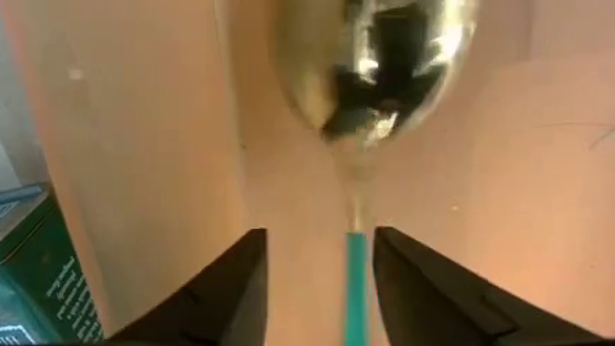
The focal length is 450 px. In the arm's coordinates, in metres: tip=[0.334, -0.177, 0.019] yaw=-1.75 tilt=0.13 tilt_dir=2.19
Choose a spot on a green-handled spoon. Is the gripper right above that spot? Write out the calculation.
Green-handled spoon: pixel (371, 33)
Where the gripper would land: (331, 199)
Gap right in the image ≈ 0.006 m
Gap up in the image ≈ 0.051 m
Image right, in the arm's axes = (cos(yaw), sin(yaw)) = (cos(-1.75), sin(-1.75)) = (-0.178, -0.984)
Image up, in the arm's axes = (-sin(yaw), cos(yaw)) = (0.984, -0.178)
Move = gap right × image right + gap up × image up = 0.006 × (-0.178, -0.984) + 0.051 × (0.984, -0.178) = (0.049, -0.015) m
Target = tip + move = (0.334, -0.177) + (0.049, -0.015) = (0.383, -0.192) m
Distance to move = √(0.049² + (-0.015)²) = 0.051 m
Lined up (within 0.02 m)? 0.051 ≥ 0.02, so no
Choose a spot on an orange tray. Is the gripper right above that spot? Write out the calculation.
Orange tray: pixel (126, 97)
Where the gripper would land: (331, 199)
Gap right in the image ≈ -0.057 m
Gap up in the image ≈ 0.030 m
Image right, in the arm's axes = (cos(yaw), sin(yaw)) = (cos(-1.75), sin(-1.75)) = (-0.178, -0.984)
Image up, in the arm's axes = (-sin(yaw), cos(yaw)) = (0.984, -0.178)
Move = gap right × image right + gap up × image up = -0.057 × (-0.178, -0.984) + 0.030 × (0.984, -0.178) = (0.040, 0.051) m
Target = tip + move = (0.334, -0.177) + (0.040, 0.051) = (0.374, -0.126) m
Distance to move = √(0.040² + 0.051²) = 0.065 m
Lined up (within 0.02 m)? 0.065 ≥ 0.02, so no
